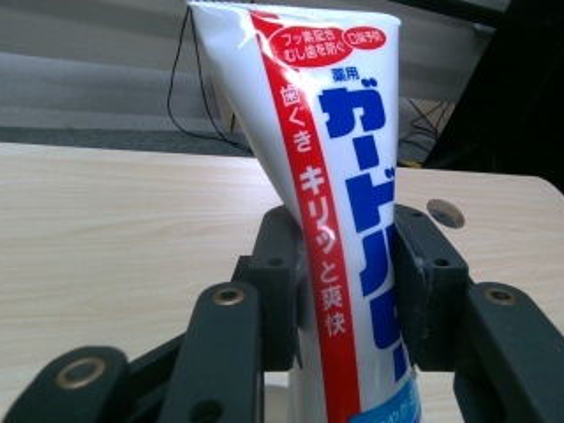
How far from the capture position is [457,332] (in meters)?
0.076

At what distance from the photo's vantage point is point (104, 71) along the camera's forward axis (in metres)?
1.414

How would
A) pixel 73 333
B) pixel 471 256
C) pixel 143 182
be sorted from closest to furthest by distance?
pixel 73 333
pixel 143 182
pixel 471 256

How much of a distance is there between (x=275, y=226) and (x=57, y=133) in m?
1.552

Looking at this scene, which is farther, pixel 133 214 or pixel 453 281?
pixel 133 214

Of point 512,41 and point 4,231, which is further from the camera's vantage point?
point 512,41

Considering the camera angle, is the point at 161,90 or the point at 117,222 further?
the point at 161,90

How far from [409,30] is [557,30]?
1.738ft

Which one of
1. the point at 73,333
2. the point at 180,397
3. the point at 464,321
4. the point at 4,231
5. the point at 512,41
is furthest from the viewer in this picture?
the point at 512,41

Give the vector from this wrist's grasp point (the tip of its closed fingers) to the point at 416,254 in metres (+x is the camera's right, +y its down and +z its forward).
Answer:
(0.012, 0.002, -0.033)

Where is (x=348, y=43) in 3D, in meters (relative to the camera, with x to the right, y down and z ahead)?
(0.015, -0.038, 0.086)

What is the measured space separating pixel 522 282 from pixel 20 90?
64.18 inches

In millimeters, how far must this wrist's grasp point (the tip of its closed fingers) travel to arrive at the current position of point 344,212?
29

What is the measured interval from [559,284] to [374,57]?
0.446 meters

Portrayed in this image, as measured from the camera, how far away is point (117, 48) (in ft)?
4.198

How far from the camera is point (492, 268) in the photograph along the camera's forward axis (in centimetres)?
40.0

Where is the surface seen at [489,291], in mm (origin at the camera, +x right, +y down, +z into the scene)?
(40, 15, 71)

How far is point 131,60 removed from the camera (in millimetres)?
1320

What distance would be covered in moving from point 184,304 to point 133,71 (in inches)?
52.95

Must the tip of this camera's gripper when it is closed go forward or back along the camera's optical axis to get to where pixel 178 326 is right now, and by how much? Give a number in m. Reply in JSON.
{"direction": "forward", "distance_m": 0.168}

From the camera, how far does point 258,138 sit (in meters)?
0.086

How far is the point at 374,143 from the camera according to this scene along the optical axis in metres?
0.087

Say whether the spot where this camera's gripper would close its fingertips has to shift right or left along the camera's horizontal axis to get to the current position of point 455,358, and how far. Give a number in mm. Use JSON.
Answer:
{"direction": "right", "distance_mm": 19}

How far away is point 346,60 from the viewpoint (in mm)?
86

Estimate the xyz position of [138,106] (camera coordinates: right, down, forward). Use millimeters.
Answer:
(-543, -399, 1490)

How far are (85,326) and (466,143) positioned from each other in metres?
1.494

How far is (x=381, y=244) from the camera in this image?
0.087 meters
